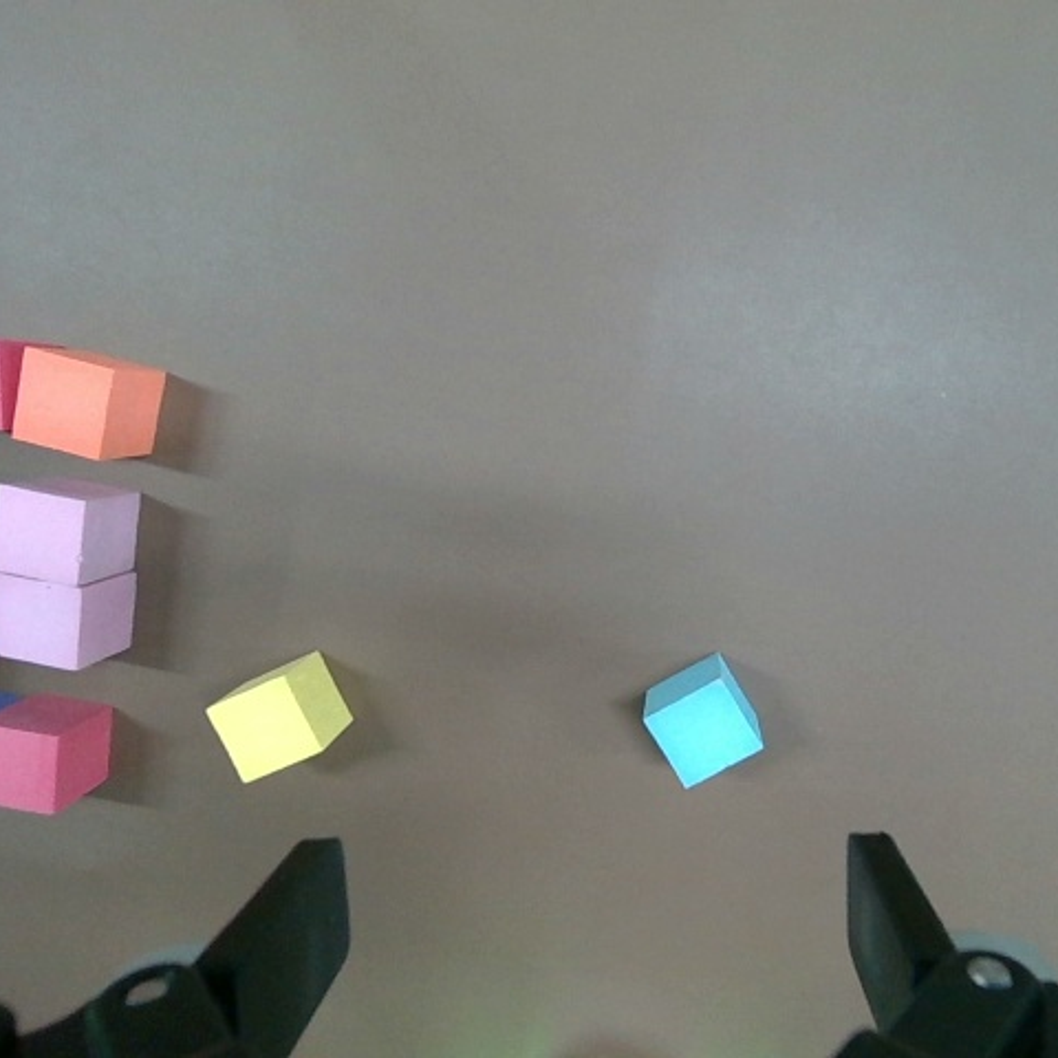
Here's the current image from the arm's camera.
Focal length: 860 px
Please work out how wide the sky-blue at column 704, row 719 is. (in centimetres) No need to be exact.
~7 cm
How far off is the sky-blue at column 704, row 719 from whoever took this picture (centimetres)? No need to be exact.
~58 cm
